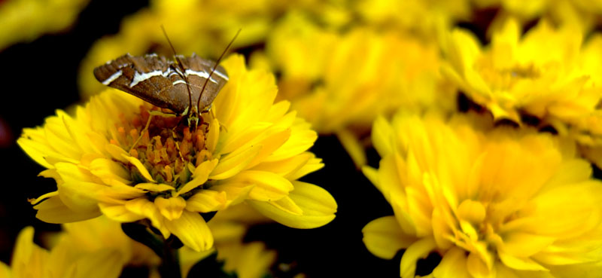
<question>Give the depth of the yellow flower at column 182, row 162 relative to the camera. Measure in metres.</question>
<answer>0.138 metres</answer>
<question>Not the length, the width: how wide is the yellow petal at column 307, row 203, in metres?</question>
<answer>0.007 metres</answer>
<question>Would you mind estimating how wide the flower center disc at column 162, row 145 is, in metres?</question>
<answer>0.015 metres</answer>
